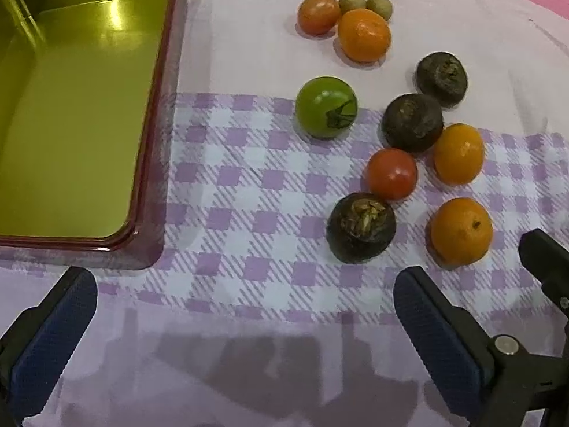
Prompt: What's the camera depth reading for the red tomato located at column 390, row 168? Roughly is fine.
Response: The distance between the lens and the red tomato located at column 390, row 168 is 18 cm.

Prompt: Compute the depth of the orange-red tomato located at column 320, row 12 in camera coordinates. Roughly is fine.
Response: From the lens, the orange-red tomato located at column 320, row 12 is about 25 cm away.

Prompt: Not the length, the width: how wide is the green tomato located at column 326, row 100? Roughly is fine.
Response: A grasp on the green tomato located at column 326, row 100 requires a jaw opening of about 4 cm.

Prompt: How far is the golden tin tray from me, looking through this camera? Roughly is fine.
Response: From the lens, the golden tin tray is about 22 cm away.

